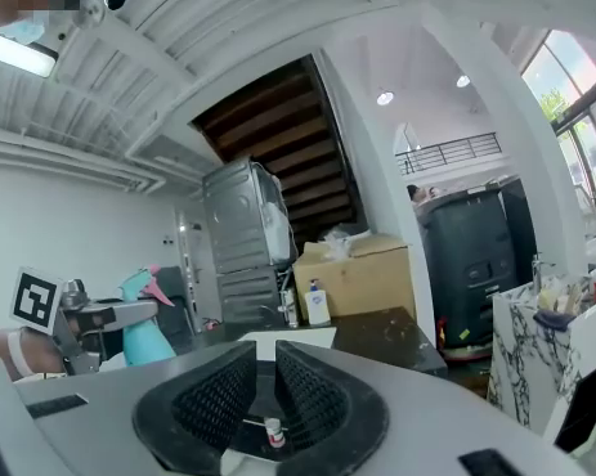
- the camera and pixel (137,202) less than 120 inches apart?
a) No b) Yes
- b
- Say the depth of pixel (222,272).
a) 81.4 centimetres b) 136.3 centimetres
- b
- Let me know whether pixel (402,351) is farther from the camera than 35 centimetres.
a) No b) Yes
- b
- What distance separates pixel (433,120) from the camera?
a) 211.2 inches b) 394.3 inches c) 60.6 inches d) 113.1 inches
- a
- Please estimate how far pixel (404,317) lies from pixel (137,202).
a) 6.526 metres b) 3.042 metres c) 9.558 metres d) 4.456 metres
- b
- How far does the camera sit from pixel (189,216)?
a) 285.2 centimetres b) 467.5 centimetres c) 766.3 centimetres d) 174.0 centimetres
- a
